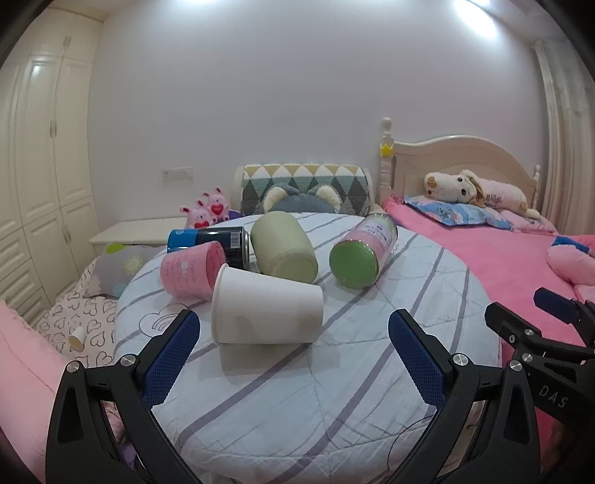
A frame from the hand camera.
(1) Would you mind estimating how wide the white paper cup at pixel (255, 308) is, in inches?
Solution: Probably around 2.3 in.
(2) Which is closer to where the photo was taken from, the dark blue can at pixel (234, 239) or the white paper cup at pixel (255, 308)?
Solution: The white paper cup, by the look of it.
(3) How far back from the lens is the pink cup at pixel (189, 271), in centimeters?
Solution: Depth: 22.7 cm.
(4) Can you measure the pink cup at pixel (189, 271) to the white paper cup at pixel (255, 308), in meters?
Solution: Best guess: 0.104 m.
